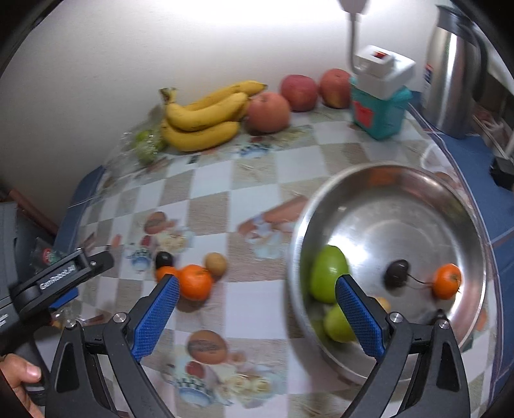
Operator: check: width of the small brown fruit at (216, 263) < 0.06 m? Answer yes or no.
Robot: yes
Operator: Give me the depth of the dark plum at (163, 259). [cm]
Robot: ~22.4 cm
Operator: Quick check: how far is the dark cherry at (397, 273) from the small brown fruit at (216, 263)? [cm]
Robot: ~18.1 cm
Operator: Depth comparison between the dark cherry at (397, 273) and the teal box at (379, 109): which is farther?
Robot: the teal box
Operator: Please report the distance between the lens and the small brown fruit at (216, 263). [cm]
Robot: ~20.1 cm
